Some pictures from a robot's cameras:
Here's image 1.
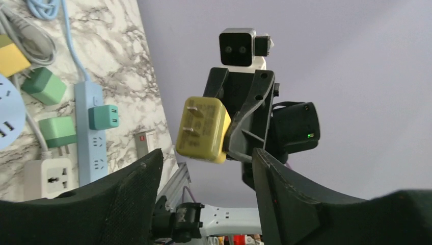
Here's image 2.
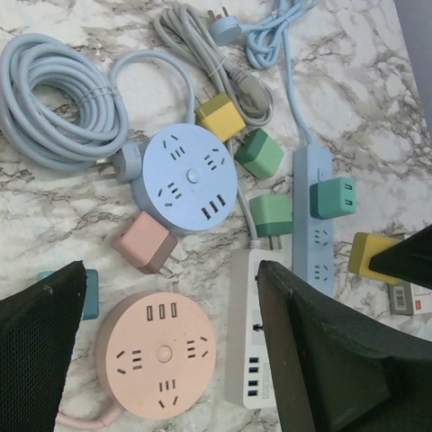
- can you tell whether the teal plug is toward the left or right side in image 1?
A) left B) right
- A
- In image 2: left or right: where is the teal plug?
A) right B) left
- A
